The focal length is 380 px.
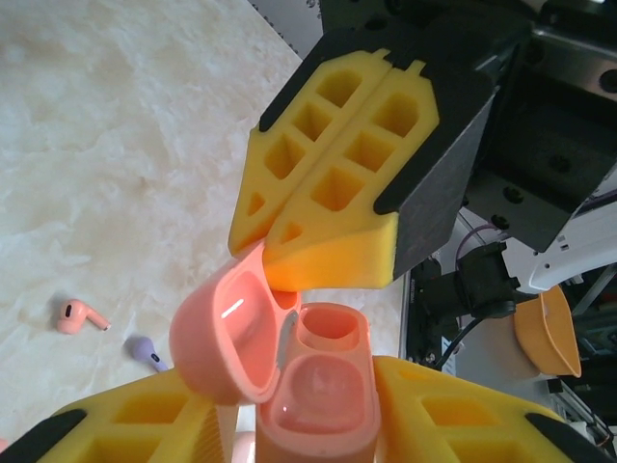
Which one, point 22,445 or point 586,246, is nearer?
point 22,445

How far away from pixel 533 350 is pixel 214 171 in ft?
2.36

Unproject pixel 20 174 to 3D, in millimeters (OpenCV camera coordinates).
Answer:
(-193, -41, 257)

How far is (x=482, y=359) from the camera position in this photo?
2.086 ft

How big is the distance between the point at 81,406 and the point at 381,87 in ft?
0.31

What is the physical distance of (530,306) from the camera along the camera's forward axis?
0.75 metres

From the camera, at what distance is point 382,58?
0.10 m

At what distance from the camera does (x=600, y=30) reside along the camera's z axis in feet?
0.29

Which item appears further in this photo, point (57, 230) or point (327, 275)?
point (57, 230)

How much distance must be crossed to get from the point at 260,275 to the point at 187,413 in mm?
32

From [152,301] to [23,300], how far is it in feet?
0.27

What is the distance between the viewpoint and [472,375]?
1.934 ft

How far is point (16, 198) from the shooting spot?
0.25 meters

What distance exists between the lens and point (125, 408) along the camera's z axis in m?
0.07

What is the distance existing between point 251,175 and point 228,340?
0.180 feet

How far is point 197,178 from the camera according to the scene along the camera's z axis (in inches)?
14.26

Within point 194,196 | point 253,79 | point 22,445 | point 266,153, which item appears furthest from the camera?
point 253,79

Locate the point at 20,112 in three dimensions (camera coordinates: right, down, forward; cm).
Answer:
(-20.4, -8.9, 27.2)

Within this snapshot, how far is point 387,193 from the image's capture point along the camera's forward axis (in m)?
0.09

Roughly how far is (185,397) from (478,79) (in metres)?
0.09

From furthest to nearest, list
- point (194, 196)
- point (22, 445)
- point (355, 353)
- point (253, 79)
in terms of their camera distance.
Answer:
point (253, 79) > point (194, 196) > point (355, 353) > point (22, 445)

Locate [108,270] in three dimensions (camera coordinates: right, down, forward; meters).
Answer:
(-0.140, 0.026, 0.273)

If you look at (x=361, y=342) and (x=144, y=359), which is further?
(x=144, y=359)
